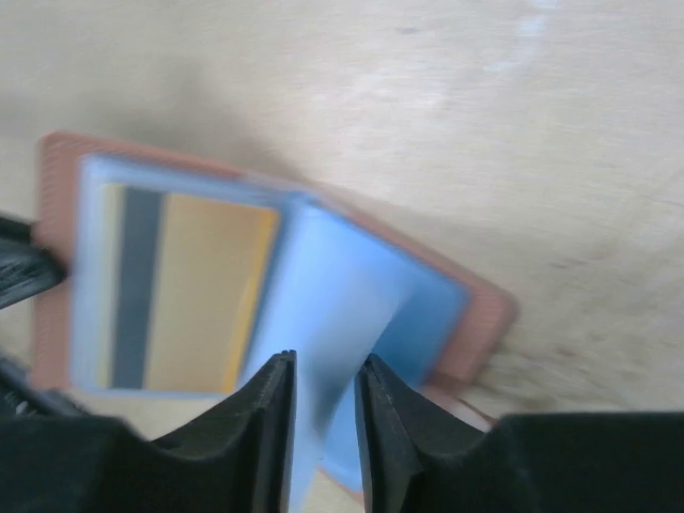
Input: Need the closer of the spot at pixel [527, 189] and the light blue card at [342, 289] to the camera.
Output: spot at pixel [527, 189]
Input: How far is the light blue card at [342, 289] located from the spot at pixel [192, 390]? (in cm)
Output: 7.6
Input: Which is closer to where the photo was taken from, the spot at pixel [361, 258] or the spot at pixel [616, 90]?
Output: spot at pixel [616, 90]
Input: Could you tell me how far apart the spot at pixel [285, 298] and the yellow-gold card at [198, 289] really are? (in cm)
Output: 3.1
